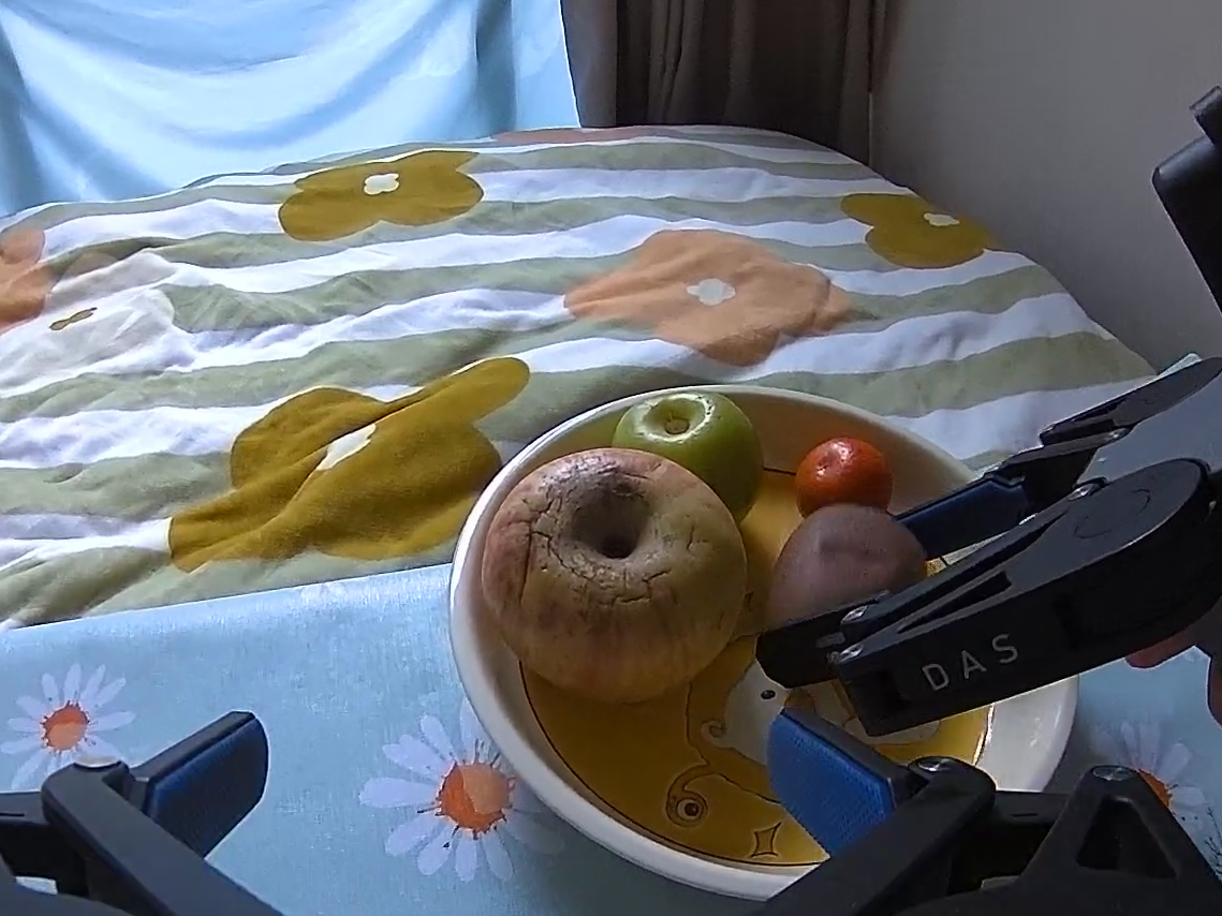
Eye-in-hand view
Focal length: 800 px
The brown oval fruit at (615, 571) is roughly 7 cm across.
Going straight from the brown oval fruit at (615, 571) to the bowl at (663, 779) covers 7 cm.
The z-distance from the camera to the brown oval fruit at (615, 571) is 20 cm.
